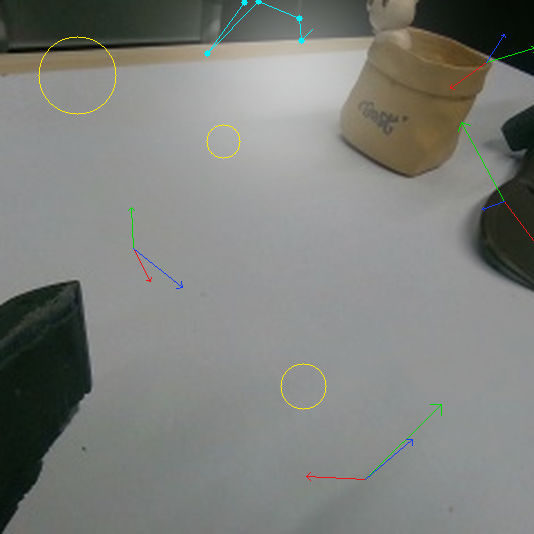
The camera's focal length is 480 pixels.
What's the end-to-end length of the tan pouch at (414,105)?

Around 0.101 m long.

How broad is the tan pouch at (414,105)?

Just about 0.072 m.

